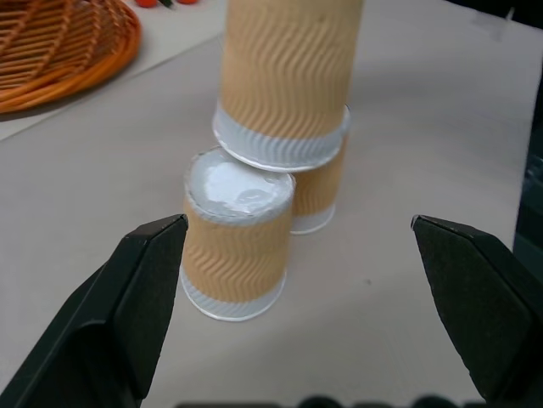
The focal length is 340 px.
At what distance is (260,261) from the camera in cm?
16.8

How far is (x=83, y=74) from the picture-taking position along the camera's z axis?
302 millimetres

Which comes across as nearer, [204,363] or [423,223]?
[423,223]

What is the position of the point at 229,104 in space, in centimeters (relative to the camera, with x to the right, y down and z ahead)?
(-2.0, -4.7, 15.9)

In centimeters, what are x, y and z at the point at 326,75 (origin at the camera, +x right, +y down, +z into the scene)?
(2.3, -5.5, 14.4)

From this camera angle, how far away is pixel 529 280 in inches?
2.55

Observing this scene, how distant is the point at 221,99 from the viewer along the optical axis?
166 mm

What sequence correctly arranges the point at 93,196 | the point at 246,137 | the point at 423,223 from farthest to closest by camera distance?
the point at 93,196 > the point at 246,137 > the point at 423,223

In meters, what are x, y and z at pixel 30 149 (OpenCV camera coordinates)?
(-0.195, -0.045, 0.268)

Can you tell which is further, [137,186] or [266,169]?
[137,186]

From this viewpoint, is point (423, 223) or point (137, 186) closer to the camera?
point (423, 223)

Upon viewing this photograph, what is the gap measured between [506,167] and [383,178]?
13.6 centimetres

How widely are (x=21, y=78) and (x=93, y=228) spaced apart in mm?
159

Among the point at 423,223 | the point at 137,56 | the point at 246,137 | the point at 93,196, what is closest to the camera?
the point at 423,223

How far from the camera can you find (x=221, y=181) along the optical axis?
158mm

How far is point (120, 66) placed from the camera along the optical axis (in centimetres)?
33.8

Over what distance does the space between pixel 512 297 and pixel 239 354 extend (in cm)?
15.3

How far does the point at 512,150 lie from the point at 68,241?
41.3 cm

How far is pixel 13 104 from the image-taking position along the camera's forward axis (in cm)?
27.5

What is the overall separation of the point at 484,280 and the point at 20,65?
13.88 inches

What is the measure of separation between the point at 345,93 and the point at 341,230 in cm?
11.6

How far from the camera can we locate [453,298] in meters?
0.082

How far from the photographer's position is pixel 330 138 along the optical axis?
0.169 metres
